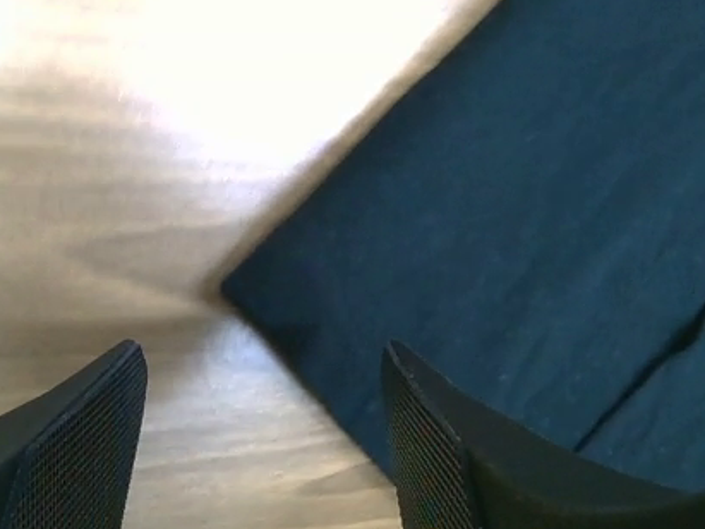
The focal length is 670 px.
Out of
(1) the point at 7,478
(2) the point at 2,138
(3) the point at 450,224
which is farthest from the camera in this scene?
(3) the point at 450,224

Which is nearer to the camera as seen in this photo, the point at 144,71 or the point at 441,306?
the point at 144,71

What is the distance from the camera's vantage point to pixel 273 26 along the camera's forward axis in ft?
0.53

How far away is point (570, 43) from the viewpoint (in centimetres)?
20.6

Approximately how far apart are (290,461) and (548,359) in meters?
0.10

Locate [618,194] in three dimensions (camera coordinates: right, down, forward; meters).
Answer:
(0.087, -0.023, 0.230)

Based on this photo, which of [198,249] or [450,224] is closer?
[198,249]

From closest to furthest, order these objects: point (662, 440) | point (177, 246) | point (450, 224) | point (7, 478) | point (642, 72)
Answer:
point (7, 478) → point (177, 246) → point (450, 224) → point (642, 72) → point (662, 440)

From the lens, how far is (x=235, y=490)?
0.595 feet

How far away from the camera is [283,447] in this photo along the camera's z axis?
186mm

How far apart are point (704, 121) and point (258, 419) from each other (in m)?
0.18

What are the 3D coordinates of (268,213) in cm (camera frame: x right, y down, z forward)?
(-2.2, -1.3, 17.0)

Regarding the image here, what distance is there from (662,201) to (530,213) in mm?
60

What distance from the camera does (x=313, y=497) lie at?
19.5 centimetres

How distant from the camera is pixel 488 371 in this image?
0.713 ft

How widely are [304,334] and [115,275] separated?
53mm

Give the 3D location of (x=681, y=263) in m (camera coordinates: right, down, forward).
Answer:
(0.119, 0.000, 0.254)

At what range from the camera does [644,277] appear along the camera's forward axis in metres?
0.24

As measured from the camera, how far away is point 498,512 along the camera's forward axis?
70 mm

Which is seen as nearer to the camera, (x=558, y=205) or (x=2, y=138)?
(x=2, y=138)

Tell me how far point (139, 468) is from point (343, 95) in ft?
0.36

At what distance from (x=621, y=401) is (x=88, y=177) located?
0.20m

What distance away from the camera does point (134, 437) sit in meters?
0.14
